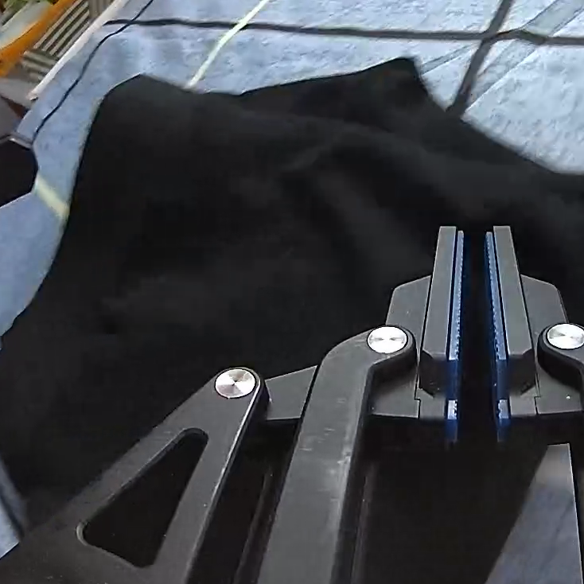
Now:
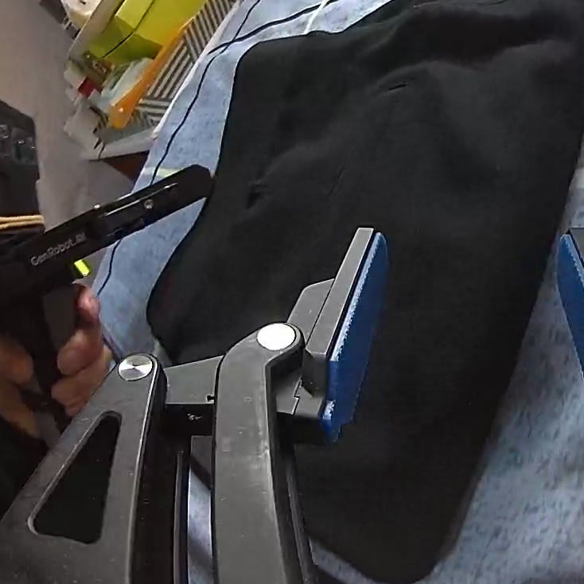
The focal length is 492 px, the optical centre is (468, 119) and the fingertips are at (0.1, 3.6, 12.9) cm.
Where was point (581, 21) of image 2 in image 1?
[578, 246]
